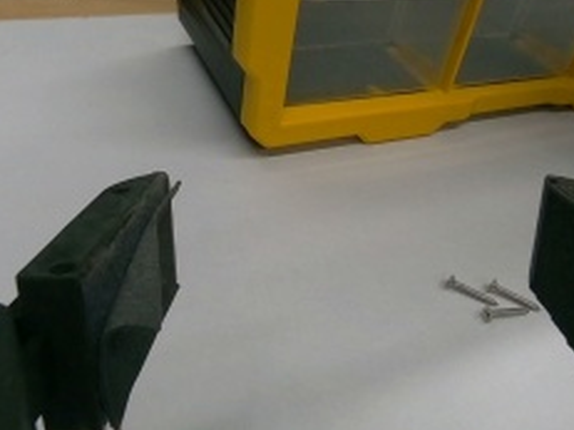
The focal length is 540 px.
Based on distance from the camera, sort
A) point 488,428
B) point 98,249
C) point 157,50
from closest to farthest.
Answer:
point 98,249
point 488,428
point 157,50

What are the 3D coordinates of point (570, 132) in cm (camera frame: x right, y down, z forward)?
(20.2, -5.9, 37.5)

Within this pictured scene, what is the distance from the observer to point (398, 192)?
0.980 ft

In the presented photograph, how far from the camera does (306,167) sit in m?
0.303

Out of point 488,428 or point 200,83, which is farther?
point 200,83

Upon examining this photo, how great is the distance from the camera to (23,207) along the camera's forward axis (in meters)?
0.251

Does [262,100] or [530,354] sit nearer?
[530,354]

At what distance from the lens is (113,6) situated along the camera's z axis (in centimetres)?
42.9

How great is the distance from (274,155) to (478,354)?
15.1 cm

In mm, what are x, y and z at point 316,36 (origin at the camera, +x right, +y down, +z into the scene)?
(16, -93, 276)

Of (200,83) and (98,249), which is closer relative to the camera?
(98,249)

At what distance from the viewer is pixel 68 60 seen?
1.155 feet

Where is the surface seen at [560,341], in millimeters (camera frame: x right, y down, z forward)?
(121, 56, 237)

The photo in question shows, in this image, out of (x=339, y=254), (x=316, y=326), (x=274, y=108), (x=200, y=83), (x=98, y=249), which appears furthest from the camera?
(x=200, y=83)

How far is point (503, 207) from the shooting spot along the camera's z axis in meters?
0.302

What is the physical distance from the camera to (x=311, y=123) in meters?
0.295

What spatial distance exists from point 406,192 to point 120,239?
0.239 metres

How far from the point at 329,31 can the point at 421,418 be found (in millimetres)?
189

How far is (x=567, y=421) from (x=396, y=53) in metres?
0.204

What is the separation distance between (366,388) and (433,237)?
0.098 metres

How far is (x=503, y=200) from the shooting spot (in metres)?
0.307

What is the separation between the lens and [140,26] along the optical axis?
0.404 metres

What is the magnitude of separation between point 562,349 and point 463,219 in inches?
3.24
